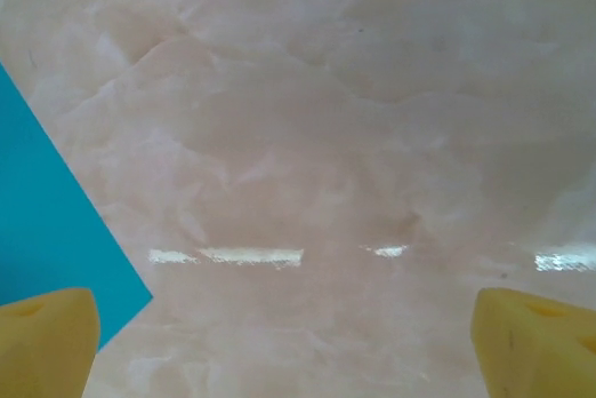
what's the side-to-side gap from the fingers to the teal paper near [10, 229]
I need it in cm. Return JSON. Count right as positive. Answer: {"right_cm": -13.3}
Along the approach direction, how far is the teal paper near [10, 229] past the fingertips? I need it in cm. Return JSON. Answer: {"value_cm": 10.9}
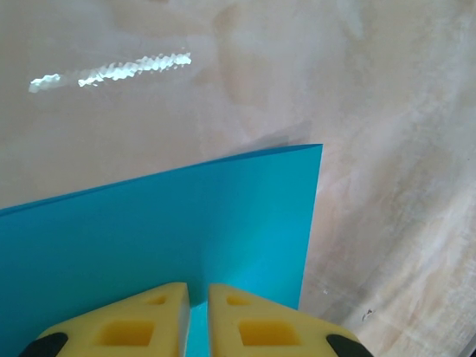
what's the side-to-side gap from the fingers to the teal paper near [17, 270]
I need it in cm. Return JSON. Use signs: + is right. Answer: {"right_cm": -3.4}
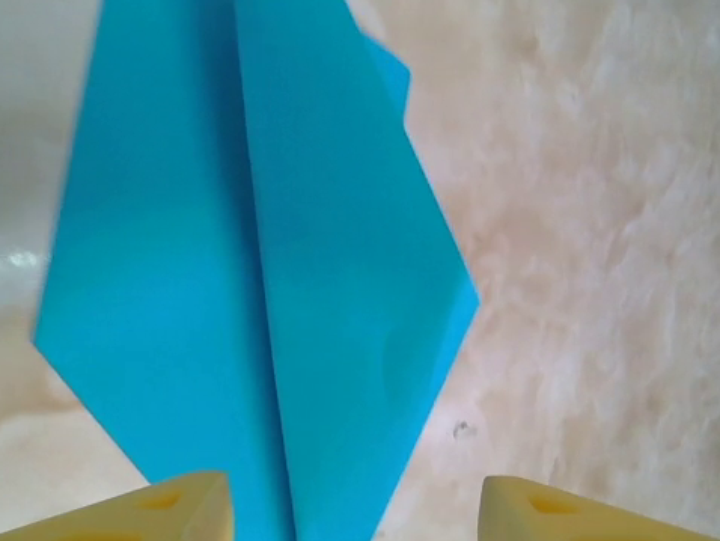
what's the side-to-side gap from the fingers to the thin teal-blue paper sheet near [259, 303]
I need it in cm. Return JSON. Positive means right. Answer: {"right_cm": -2.7}
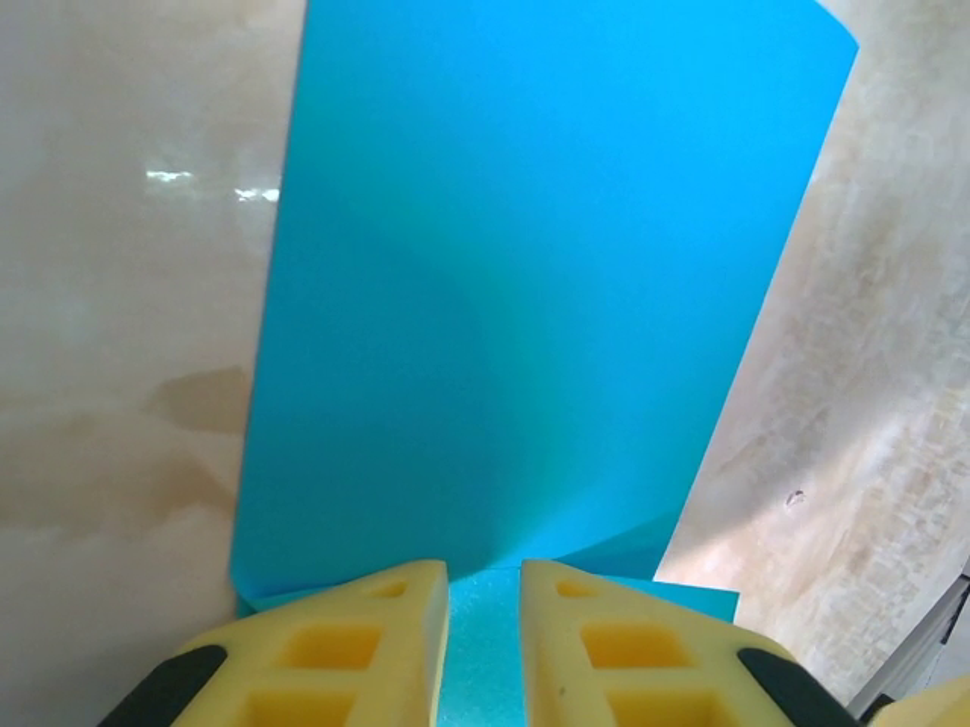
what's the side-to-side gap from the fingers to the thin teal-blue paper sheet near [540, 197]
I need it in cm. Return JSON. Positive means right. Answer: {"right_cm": 0.8}
